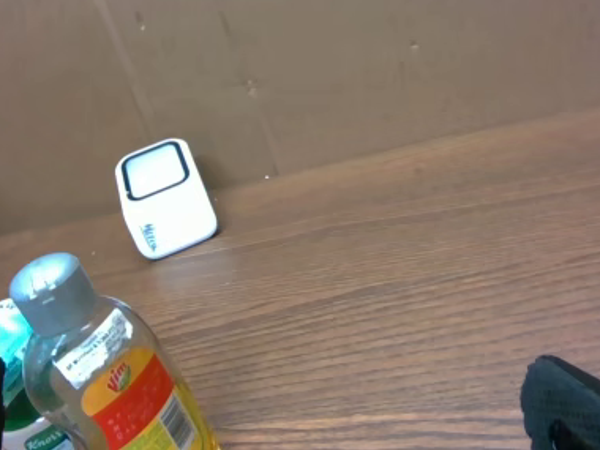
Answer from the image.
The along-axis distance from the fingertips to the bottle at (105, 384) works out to 9.8 cm.
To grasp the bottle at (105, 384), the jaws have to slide left.
